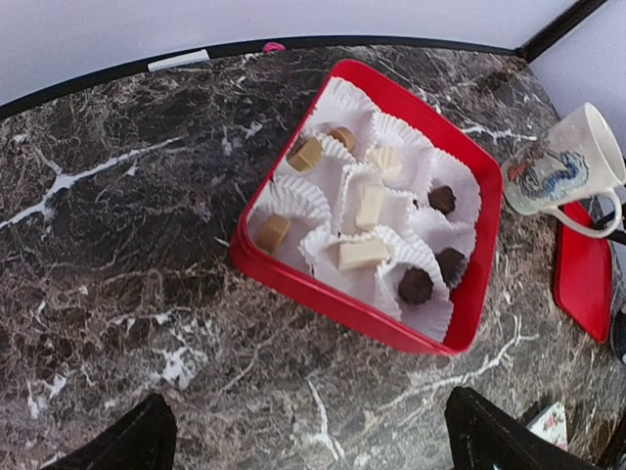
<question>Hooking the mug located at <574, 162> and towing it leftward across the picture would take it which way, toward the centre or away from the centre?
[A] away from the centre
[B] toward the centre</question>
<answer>B</answer>
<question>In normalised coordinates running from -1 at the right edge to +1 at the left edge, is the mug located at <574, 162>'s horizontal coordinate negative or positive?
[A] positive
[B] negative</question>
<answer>B</answer>
